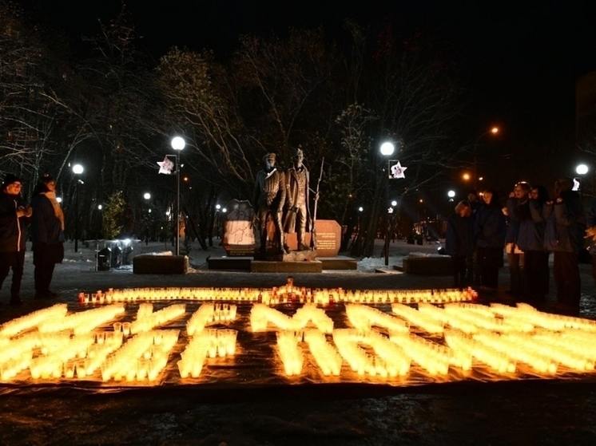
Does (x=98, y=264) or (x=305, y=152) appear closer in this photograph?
(x=98, y=264)

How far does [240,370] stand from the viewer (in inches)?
182

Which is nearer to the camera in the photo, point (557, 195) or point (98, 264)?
point (557, 195)

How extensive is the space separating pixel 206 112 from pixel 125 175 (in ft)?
37.3

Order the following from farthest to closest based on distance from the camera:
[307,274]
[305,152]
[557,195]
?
[305,152]
[307,274]
[557,195]

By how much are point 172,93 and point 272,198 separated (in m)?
10.3

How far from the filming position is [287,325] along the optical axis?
21.4 feet

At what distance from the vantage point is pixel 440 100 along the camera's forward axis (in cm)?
2441

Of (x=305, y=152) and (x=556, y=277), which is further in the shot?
(x=305, y=152)

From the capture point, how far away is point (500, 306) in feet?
24.8

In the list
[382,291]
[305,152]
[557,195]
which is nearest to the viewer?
[557,195]

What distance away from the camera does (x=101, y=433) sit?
131 inches

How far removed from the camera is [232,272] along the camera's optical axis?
1490cm

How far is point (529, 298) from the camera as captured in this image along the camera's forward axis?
907 cm

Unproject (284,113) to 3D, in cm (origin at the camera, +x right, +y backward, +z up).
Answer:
(-63, -2484, 490)

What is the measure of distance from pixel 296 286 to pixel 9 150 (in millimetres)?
19015

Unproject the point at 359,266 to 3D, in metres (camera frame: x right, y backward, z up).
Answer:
(2.14, -19.19, -1.52)

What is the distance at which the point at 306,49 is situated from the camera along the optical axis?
2380cm

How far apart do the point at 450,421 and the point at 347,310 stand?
3.97 m

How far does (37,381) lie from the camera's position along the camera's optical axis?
4.19 meters

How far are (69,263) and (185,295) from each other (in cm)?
1051

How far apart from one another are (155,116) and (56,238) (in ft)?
53.3

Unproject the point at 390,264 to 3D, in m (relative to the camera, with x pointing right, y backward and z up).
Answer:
(3.20, -19.27, -1.44)
